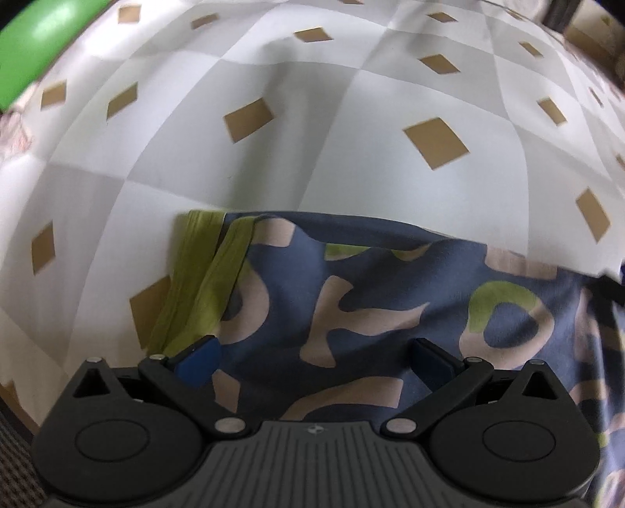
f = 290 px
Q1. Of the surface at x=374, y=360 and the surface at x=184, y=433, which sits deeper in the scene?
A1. Of the surface at x=374, y=360 and the surface at x=184, y=433, the more remote from the camera is the surface at x=374, y=360.

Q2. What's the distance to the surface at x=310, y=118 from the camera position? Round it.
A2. The camera's distance to the surface at x=310, y=118 comes out to 9 inches.

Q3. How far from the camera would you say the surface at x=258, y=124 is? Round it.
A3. The range from the camera to the surface at x=258, y=124 is 9 inches.

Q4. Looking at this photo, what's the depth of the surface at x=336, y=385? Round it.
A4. The camera sees the surface at x=336, y=385 at a depth of 6 inches.

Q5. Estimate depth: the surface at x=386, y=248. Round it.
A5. The surface at x=386, y=248 is at a depth of 7 inches.

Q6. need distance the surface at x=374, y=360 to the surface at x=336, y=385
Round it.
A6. Measured point to point, the surface at x=374, y=360 and the surface at x=336, y=385 are 1 inch apart.

